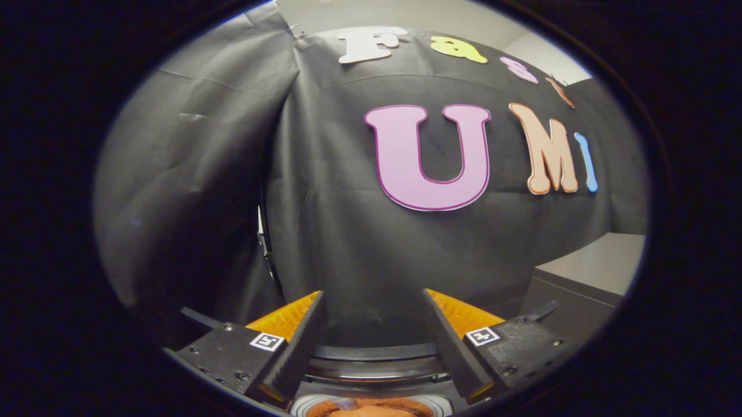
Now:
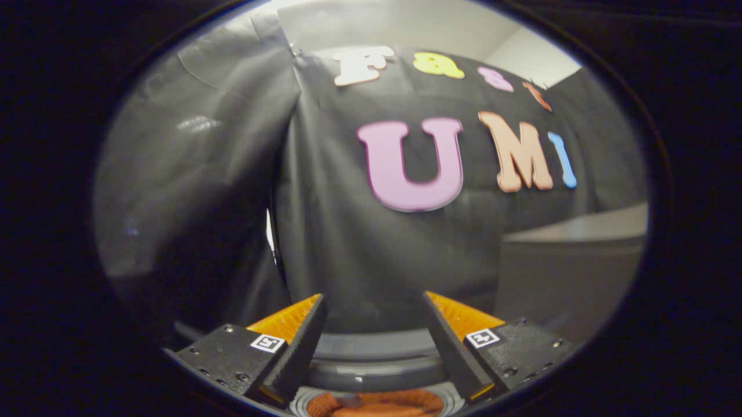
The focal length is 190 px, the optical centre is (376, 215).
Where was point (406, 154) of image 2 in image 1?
[423, 143]
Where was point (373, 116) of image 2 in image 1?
[384, 98]
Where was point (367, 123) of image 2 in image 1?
[377, 106]
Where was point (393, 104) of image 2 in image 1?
[407, 86]
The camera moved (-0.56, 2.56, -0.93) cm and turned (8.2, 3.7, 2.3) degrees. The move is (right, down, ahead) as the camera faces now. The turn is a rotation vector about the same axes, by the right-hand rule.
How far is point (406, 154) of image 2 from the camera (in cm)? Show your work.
Same point in image 1: (423, 143)
Lens distortion: too large to triangulate
Depth: about 43.4 cm
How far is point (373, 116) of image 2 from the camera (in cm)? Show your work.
Same point in image 1: (384, 98)
Lens distortion: too large to triangulate
Depth: about 44.0 cm
